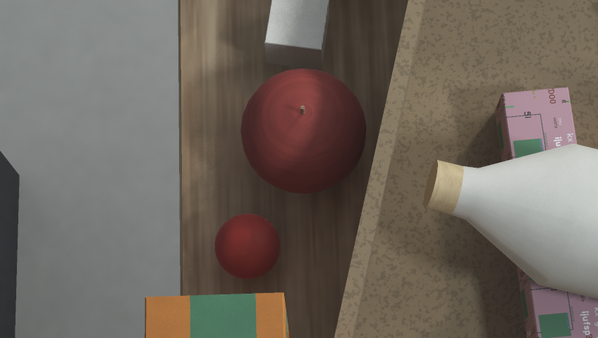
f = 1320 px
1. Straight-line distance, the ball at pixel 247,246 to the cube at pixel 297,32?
15.1 cm
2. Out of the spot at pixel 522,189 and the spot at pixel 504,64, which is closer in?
the spot at pixel 522,189
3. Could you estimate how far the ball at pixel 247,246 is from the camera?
83.9 cm
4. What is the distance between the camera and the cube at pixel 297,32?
88.4 cm
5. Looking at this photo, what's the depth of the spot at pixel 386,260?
87.6 cm
